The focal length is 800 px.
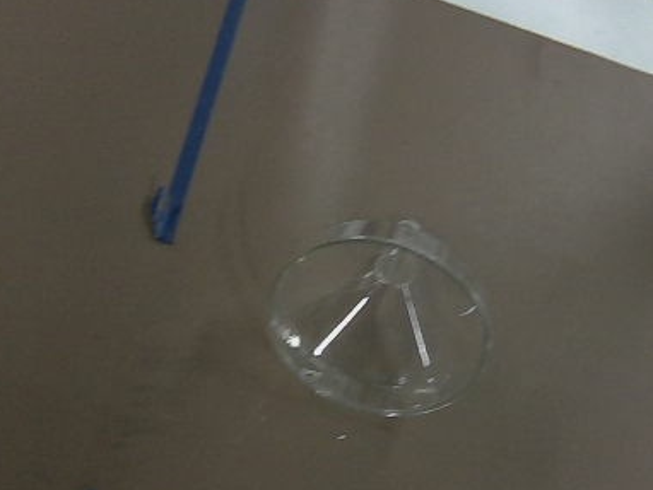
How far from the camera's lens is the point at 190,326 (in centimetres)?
42.7

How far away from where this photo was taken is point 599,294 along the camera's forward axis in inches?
18.82

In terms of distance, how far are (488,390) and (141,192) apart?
0.730 feet

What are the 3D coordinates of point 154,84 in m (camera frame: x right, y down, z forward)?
(-0.098, -0.092, 0.473)

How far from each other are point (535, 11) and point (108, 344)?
42.6 centimetres

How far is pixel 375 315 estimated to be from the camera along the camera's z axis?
0.447 metres

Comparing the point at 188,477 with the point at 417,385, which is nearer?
the point at 188,477

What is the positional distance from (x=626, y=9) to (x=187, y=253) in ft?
1.448

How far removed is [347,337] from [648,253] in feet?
0.680

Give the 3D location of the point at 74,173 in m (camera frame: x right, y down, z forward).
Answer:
(-0.135, -0.038, 0.445)

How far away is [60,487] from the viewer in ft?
1.275

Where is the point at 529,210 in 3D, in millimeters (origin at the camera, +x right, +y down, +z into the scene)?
(126, -22, 490)

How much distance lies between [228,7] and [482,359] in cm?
26.3

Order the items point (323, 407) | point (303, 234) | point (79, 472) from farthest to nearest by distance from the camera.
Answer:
point (303, 234), point (323, 407), point (79, 472)

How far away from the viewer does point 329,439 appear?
419 millimetres

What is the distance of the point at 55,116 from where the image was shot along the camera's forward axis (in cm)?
45.4

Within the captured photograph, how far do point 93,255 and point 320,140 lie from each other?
0.145 meters

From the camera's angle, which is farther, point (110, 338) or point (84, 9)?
point (84, 9)

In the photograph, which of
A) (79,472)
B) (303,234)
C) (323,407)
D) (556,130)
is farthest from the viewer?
(556,130)

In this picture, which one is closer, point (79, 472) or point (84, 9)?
point (79, 472)

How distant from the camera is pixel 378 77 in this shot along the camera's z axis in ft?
1.649

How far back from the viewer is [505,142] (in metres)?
0.504

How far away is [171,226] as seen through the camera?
1.458 feet
